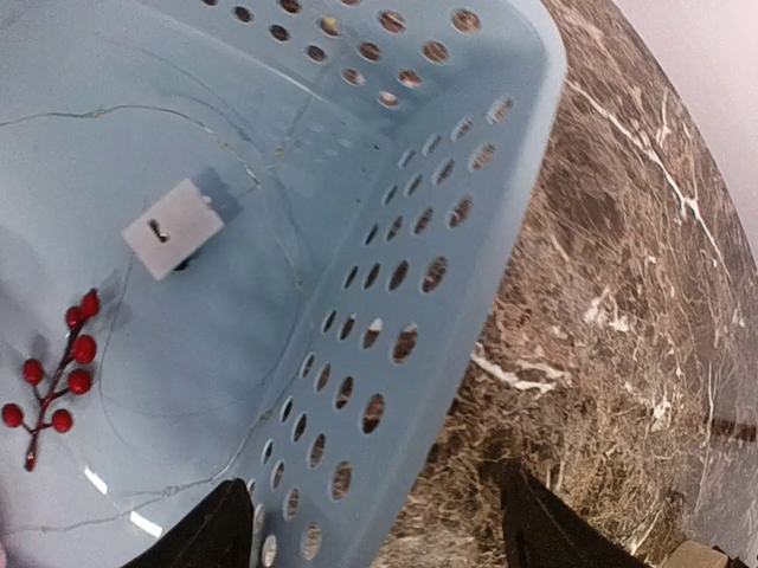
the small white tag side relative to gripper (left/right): left
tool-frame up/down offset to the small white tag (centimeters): up by 5.5
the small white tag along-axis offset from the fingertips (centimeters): 5.9
